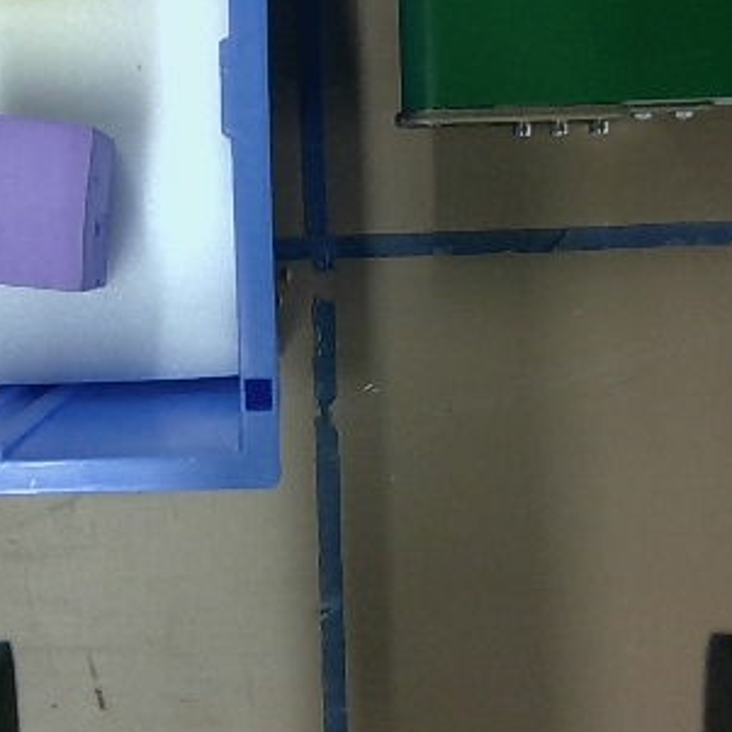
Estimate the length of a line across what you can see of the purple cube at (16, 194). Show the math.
Actual span ≈ 5.8 cm
Opposite edges: (8, 284), (23, 117)
Apparent span = √((23 - 8)² + (284 - 117)²) = 168 px
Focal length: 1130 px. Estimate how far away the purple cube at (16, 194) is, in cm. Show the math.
Distance = focal length × actual span / apparent span = 1130 × 5.8 / 168 = 39.0 cm
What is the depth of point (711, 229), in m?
0.473
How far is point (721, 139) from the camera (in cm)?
47.2
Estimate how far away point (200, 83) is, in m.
0.447
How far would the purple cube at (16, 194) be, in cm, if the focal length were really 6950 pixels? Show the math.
Distance = focal length × actual span / apparent span = 6950 × 5.8 / 168 = 239.9 cm
